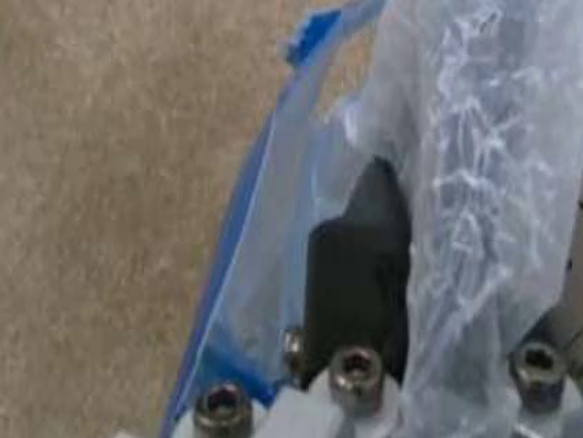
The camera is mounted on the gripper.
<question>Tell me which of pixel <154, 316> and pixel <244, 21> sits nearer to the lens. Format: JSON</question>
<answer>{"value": "pixel <154, 316>"}</answer>
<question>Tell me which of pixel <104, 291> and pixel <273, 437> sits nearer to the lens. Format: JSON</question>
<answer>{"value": "pixel <273, 437>"}</answer>
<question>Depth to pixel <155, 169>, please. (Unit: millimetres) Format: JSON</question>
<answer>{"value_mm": 393}</answer>
